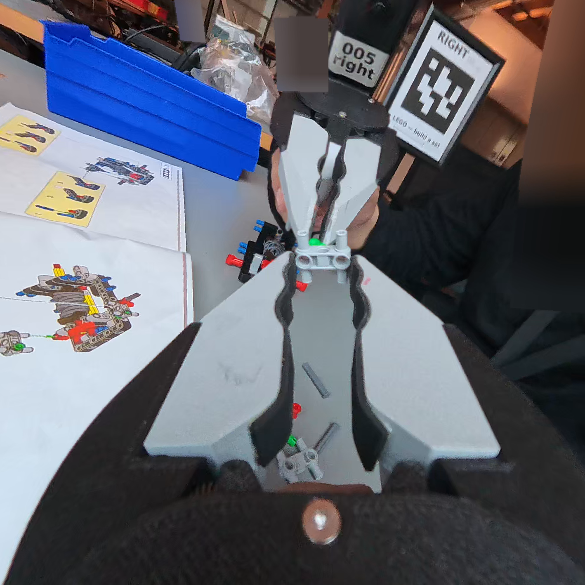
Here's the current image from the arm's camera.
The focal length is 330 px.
The camera sees the surface at 307,321 at a depth of 0.317 metres.
Seen from the camera, the surface at 519,449 lies at a depth of 0.059 metres.
The surface at 554,454 and the surface at 420,237 are 0.447 metres apart.
The distance from the camera to the surface at 535,385 is 0.306 metres.
